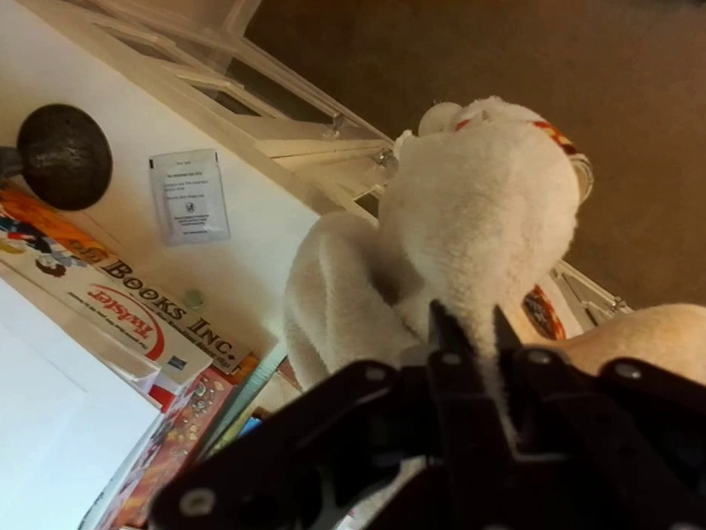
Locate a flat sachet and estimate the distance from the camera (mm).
x=190, y=198, 474 millimetres

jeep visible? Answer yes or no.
No.

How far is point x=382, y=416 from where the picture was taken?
Its depth is about 116 millimetres.

